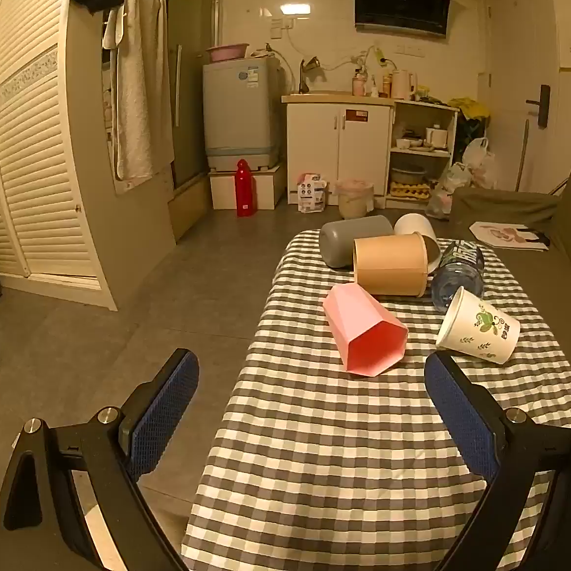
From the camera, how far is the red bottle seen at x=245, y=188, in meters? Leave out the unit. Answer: 1.92
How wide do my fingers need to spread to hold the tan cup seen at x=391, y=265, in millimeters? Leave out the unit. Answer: 91
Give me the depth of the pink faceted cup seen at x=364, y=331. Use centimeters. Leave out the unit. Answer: 25
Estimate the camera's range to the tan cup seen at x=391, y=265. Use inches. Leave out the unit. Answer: 14
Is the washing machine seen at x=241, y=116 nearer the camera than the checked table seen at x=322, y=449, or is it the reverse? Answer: checked table
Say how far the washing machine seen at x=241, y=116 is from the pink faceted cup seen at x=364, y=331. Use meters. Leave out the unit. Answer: 1.90
